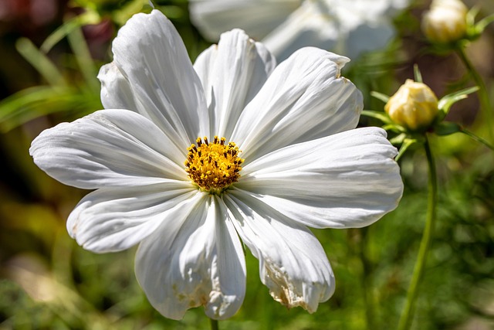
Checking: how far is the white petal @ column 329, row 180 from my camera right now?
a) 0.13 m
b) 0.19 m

b)

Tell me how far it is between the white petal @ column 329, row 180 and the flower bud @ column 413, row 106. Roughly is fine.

0.03 m

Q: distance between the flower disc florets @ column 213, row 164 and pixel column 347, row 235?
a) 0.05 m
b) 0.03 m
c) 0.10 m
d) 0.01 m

c)

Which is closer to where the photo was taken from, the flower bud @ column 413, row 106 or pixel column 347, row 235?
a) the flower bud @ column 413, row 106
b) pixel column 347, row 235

a)

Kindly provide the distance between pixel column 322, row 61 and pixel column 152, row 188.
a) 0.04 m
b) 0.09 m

a)

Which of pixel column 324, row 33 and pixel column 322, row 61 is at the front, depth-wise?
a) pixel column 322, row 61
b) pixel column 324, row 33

a)

